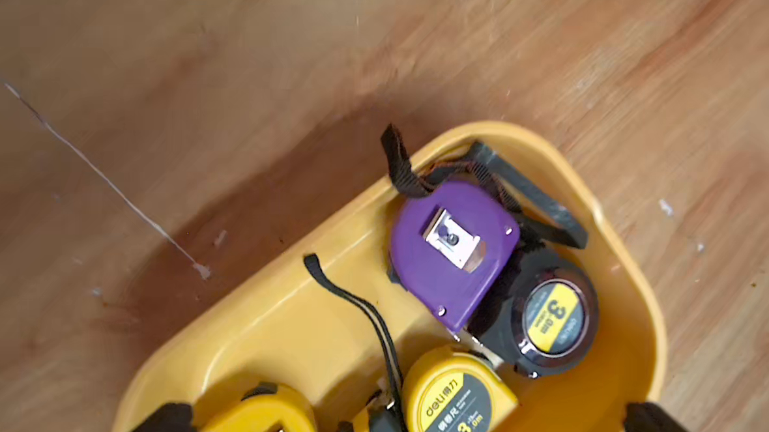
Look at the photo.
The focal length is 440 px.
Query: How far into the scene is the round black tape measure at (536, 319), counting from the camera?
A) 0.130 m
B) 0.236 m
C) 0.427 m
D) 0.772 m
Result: B
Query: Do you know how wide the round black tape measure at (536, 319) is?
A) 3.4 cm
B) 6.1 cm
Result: B
